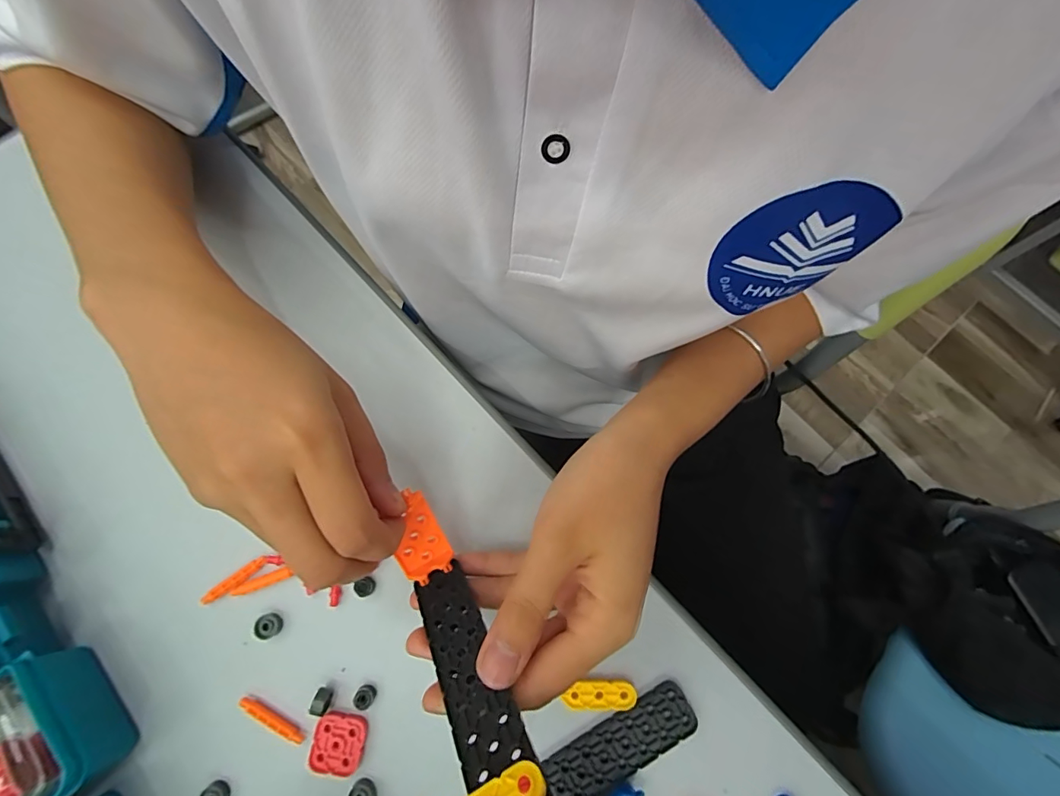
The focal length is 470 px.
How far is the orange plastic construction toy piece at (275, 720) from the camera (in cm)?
23.8
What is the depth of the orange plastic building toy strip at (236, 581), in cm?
25.6
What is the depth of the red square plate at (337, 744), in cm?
23.6
